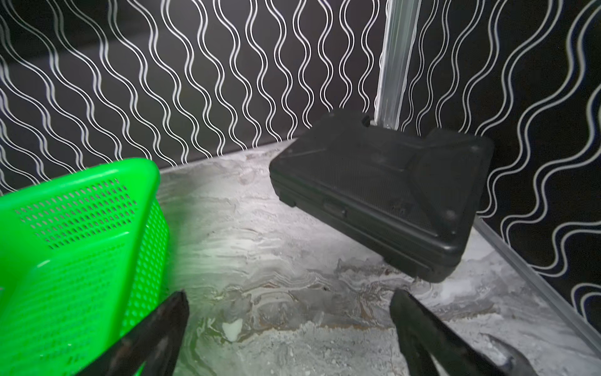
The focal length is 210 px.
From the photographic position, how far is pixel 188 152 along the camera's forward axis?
1.578ft

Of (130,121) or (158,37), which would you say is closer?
(158,37)

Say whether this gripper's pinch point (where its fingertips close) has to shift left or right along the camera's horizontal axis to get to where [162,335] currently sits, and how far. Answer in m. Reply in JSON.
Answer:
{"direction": "left", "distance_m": 0.048}

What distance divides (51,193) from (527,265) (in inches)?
23.92

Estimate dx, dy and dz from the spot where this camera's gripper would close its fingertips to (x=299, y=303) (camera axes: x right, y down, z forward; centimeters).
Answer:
(0.7, 6.7, 12.8)

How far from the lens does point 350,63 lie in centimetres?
42.4

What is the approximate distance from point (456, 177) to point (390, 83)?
0.28 m

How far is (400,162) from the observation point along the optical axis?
0.26 m

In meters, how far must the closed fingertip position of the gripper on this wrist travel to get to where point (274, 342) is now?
0.14

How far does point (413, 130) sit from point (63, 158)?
71.6cm

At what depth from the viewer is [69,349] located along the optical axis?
220mm

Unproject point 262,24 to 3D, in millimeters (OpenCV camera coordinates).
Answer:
(-53, -267, 376)

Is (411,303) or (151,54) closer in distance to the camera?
(411,303)

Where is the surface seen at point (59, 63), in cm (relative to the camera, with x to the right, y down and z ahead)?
(-40.0, -19.4, 36.2)

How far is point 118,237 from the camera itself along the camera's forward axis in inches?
12.80

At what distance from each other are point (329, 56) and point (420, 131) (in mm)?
221

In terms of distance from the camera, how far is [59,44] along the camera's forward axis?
34.9cm

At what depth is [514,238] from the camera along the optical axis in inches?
10.33

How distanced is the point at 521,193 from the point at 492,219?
54 mm

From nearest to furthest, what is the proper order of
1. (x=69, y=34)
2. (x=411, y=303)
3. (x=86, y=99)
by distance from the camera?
(x=411, y=303), (x=69, y=34), (x=86, y=99)

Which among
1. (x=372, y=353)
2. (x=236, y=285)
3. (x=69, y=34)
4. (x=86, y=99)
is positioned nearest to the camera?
(x=372, y=353)

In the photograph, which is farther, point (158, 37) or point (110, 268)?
point (158, 37)

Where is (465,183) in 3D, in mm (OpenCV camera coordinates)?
(183, -1, 221)

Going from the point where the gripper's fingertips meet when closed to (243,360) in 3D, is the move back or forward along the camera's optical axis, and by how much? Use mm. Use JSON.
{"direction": "forward", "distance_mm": 100}

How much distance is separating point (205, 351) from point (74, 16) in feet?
1.62

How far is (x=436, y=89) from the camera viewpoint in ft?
1.10

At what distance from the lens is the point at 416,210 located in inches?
8.31
